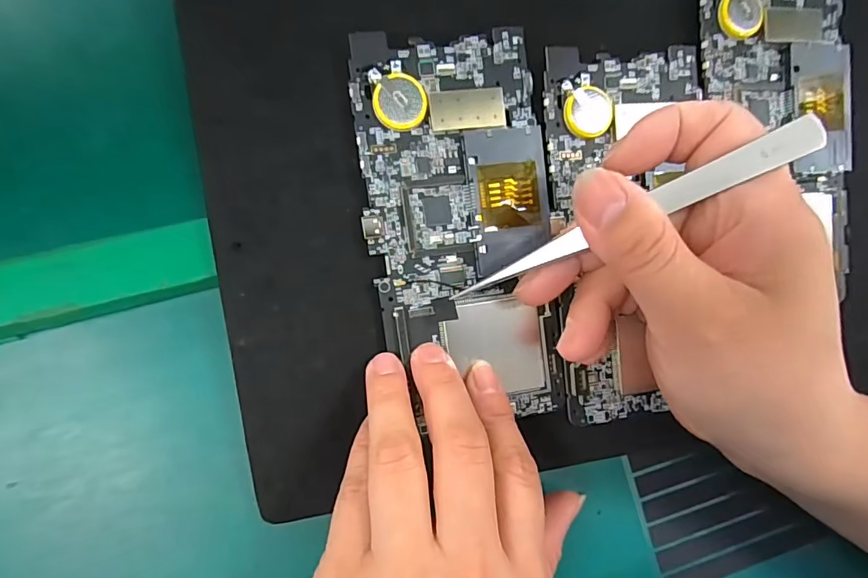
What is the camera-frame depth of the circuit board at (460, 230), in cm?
19.4
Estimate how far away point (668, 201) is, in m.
0.159
